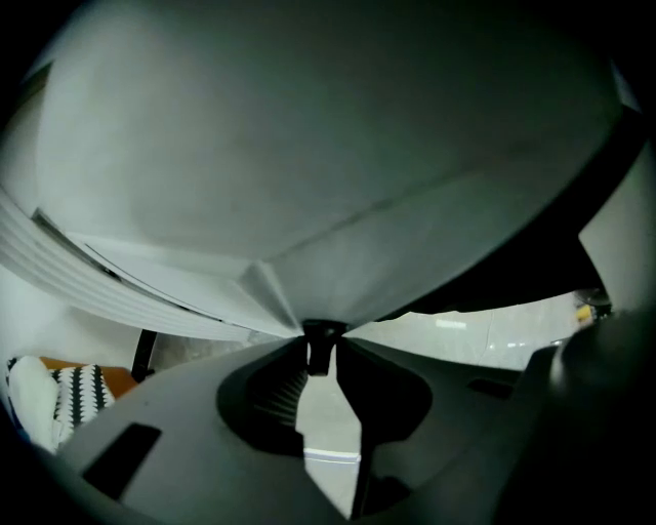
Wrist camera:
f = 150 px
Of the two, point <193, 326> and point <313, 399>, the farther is point <313, 399>.
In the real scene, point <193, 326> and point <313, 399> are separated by 0.48 m, point to point.
